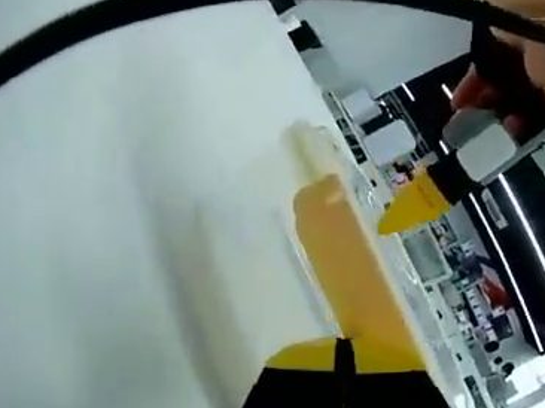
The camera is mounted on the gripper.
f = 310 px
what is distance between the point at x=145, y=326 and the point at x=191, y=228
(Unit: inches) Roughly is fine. ~2 in
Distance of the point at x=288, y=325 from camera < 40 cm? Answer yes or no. Yes
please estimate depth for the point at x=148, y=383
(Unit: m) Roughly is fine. ~0.08 m
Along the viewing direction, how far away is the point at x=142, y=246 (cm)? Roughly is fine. ~11 cm
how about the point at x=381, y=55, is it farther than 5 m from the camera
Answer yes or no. No
